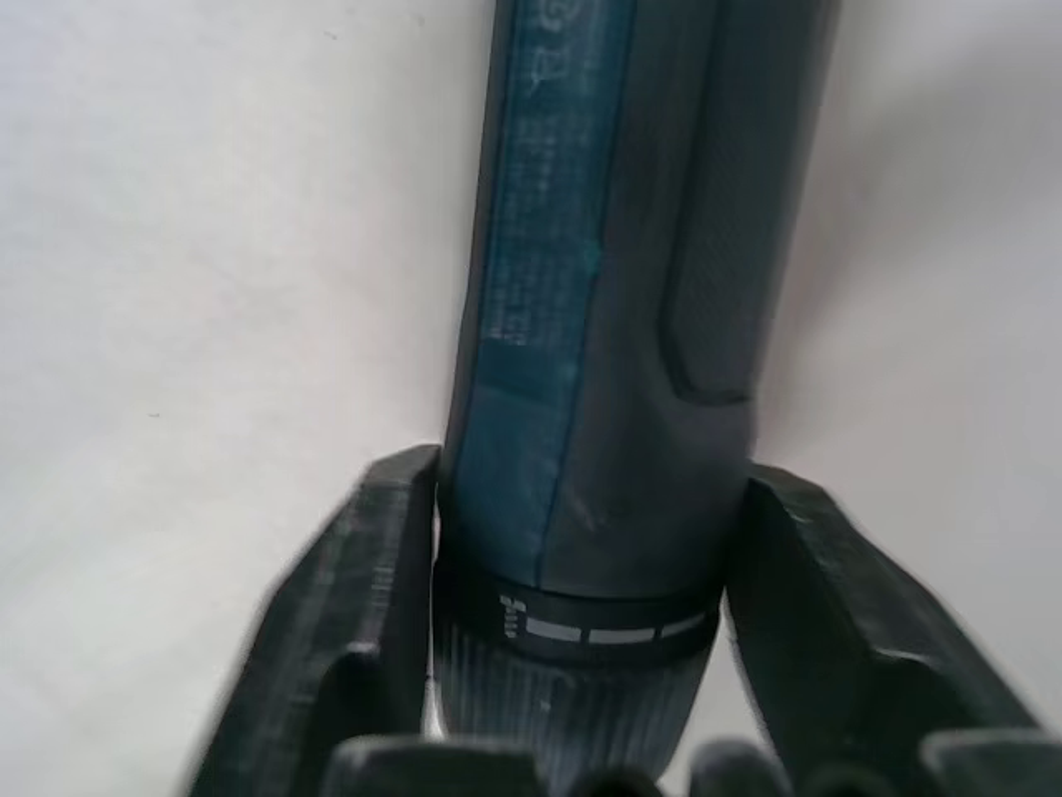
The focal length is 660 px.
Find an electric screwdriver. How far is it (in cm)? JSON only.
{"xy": [647, 125], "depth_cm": 6.0}
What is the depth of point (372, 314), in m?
0.099
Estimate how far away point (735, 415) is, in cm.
7.4
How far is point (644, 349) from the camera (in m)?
0.066
